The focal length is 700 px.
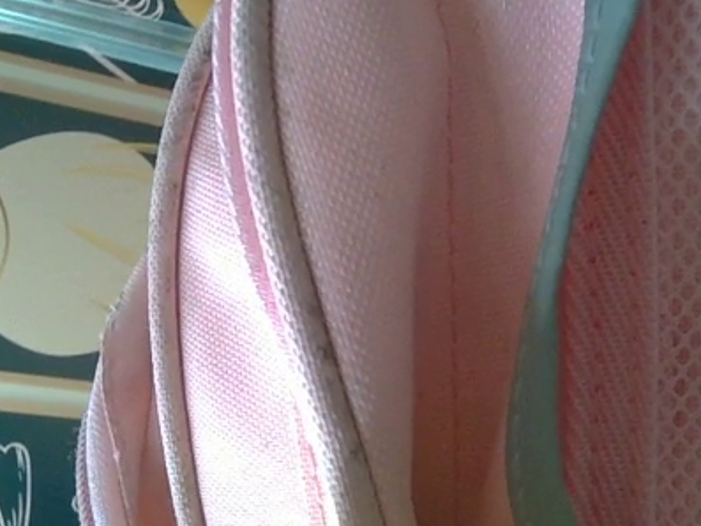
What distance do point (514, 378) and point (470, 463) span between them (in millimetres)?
13

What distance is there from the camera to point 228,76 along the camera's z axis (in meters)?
0.08

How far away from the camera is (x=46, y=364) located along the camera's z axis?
77.3cm

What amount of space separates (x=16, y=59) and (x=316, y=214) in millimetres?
842

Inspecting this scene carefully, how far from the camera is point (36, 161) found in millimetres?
803

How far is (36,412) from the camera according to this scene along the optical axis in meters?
0.76

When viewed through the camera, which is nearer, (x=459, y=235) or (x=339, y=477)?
(x=339, y=477)

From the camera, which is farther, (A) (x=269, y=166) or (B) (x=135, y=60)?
(B) (x=135, y=60)

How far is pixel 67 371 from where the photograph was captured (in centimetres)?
78.0

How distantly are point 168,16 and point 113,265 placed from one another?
11.22 inches

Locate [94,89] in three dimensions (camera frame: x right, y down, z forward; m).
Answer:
(-0.292, -0.197, 0.830)

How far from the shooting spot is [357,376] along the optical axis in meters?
0.07

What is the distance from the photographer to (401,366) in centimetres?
7.8

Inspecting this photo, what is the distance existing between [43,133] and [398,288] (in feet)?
2.69

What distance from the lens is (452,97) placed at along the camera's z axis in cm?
9.4

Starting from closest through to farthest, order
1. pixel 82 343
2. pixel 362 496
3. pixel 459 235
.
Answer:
pixel 362 496 < pixel 459 235 < pixel 82 343

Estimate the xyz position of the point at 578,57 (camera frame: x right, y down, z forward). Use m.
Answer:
(0.027, -0.025, 0.085)

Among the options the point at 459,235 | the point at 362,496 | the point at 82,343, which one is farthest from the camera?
the point at 82,343

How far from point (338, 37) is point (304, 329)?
3.5 centimetres

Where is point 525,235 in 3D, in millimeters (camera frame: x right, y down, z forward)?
(22, -3, 88)

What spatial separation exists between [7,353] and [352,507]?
0.79 m

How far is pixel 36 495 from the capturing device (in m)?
0.74

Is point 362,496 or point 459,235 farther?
point 459,235
